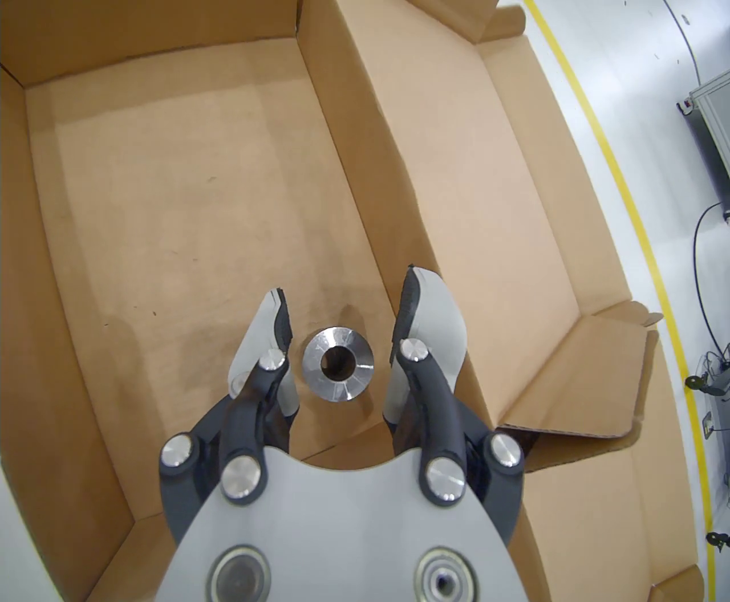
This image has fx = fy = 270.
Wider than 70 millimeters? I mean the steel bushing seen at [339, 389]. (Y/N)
N
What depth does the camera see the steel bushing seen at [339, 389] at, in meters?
0.139 meters
